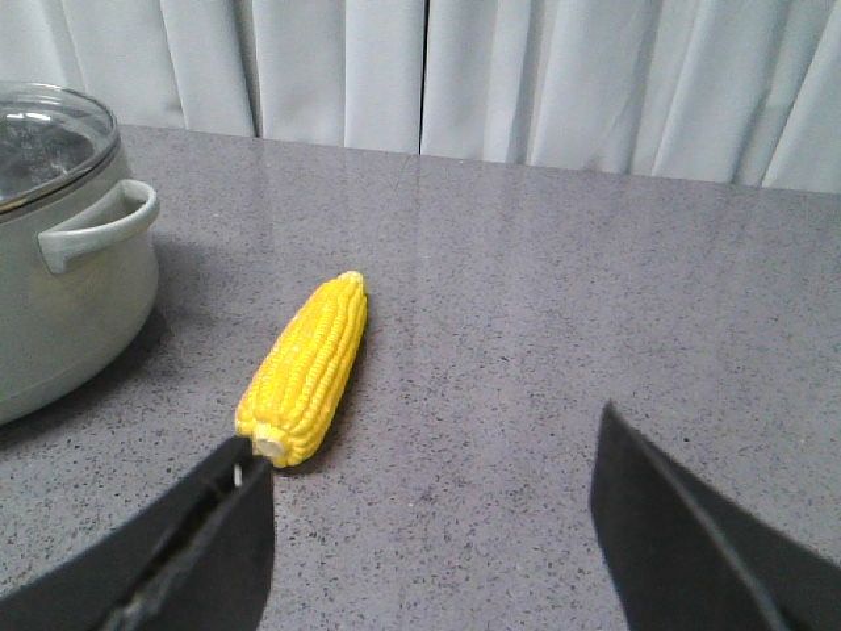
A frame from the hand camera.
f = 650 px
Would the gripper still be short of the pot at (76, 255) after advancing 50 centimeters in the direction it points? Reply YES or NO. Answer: NO
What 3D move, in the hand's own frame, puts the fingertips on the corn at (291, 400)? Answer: Using the gripper's own axes, the move from the fingertips to the corn at (291, 400) is 2.8 inches left, 4.0 inches down and 8.2 inches forward.
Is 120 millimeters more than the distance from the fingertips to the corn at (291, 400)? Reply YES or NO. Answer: NO
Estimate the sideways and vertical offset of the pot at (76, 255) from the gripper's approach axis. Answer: In the tool frame, pointing the fingers straight at the pot at (76, 255) calls for a shift of 7.2 inches left and 1.1 inches down.
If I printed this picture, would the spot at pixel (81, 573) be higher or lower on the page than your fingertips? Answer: The spot at pixel (81, 573) is lower in the picture.
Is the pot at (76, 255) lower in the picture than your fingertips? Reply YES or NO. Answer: NO.
